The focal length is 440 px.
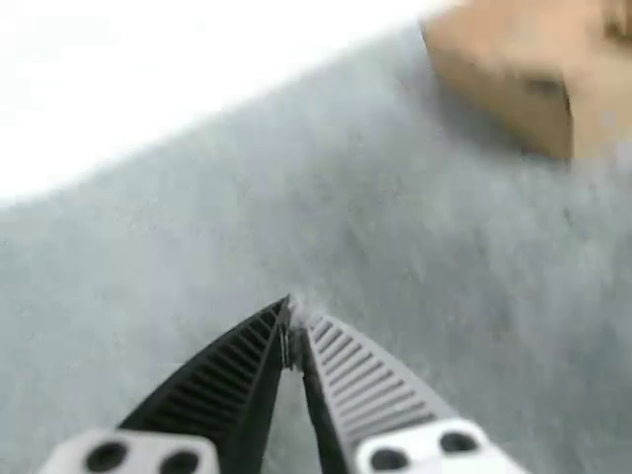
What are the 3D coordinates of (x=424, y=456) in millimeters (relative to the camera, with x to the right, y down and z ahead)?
(17, 35, 72)

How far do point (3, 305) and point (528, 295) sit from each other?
428 mm

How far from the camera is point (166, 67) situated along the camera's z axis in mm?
460

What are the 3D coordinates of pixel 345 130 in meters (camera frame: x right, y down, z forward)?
(0.023, -0.083, 0.350)

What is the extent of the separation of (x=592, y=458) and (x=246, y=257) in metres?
0.221

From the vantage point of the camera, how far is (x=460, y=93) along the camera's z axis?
323 mm

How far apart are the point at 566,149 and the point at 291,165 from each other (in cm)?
18.9

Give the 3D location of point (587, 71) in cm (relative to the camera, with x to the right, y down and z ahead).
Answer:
(17.4, -10.5, 28.5)

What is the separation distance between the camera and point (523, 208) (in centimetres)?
24.6

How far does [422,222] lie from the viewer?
0.878 ft

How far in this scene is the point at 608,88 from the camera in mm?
217

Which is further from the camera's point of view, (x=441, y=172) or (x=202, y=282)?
(x=202, y=282)

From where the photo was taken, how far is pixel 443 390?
0.682 ft

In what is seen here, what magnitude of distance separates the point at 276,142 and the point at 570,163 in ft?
0.722

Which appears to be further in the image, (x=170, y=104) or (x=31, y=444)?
(x=170, y=104)

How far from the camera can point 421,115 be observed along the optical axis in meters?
0.326

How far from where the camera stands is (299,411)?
0.231 metres

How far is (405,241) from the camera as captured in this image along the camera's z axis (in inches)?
10.43

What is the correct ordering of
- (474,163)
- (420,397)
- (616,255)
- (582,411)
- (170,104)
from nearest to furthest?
(420,397) → (582,411) → (616,255) → (474,163) → (170,104)

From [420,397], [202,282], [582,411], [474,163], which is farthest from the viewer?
[202,282]

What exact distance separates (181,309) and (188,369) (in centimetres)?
21.9

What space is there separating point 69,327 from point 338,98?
28.3 centimetres

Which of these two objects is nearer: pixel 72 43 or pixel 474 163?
pixel 474 163
